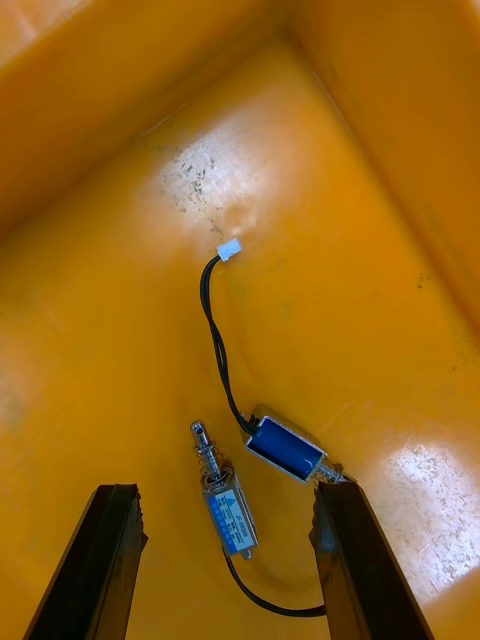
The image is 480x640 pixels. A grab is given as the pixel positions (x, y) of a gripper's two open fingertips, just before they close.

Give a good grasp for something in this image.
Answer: [[188, 507], [260, 474]]

